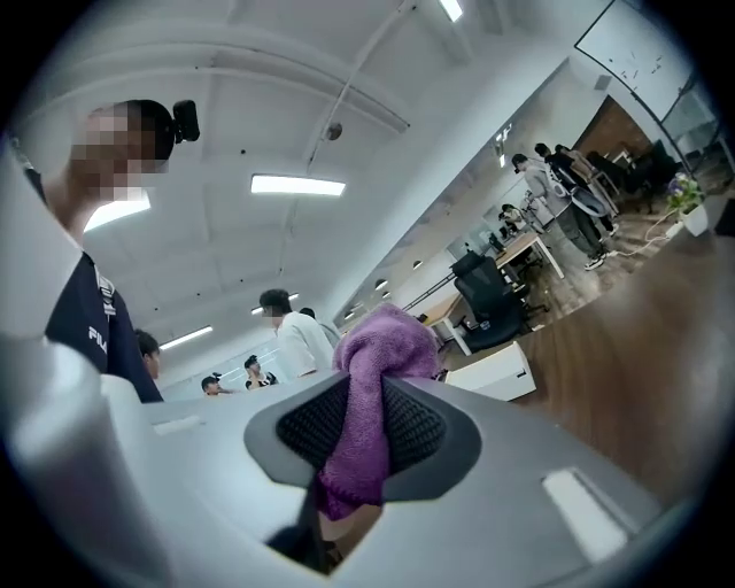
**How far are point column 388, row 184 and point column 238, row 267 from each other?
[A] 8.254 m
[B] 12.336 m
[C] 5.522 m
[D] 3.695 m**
D

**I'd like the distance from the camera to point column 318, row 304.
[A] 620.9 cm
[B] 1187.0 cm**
A

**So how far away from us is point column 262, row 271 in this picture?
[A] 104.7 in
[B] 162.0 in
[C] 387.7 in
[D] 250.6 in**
B

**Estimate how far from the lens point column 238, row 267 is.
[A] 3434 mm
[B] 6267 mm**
A

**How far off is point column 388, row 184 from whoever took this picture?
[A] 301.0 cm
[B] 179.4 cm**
A

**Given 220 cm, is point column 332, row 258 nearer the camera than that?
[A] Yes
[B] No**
B

